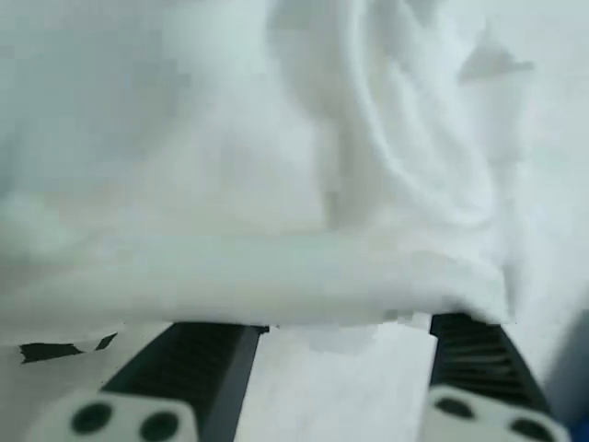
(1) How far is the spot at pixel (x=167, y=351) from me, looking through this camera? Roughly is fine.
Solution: Approx. 10 cm.
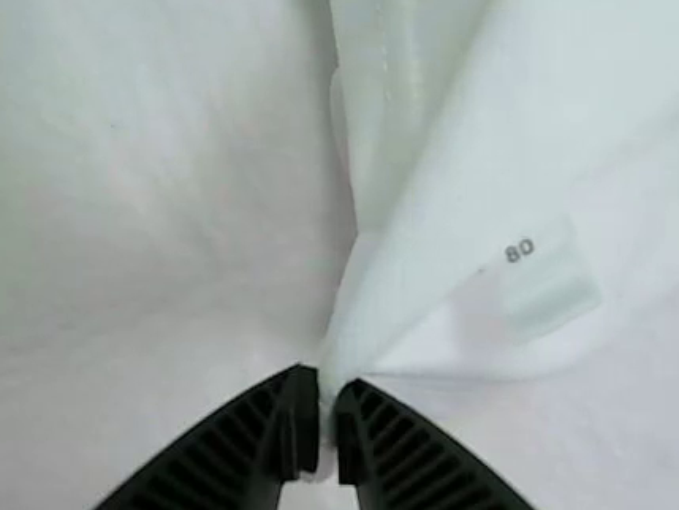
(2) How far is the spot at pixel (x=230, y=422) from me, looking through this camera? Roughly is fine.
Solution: Approx. 11 cm.
